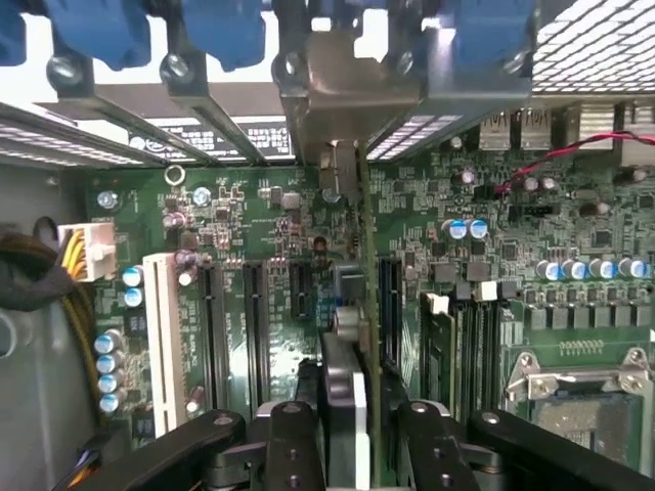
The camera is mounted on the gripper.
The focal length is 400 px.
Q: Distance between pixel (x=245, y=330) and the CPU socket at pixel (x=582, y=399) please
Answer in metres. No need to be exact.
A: Roughly 0.17 metres.
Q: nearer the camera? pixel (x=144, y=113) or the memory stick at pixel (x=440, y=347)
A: Pretty sure it's pixel (x=144, y=113).
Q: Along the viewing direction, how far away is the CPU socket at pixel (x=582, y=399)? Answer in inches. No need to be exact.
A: Depth: 8 inches.
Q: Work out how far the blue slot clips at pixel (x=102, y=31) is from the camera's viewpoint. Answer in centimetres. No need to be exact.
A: Depth: 6 centimetres.
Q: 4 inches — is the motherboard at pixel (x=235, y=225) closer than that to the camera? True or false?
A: False.
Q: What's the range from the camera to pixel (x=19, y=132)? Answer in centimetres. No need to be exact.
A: The camera is 10 centimetres from pixel (x=19, y=132).
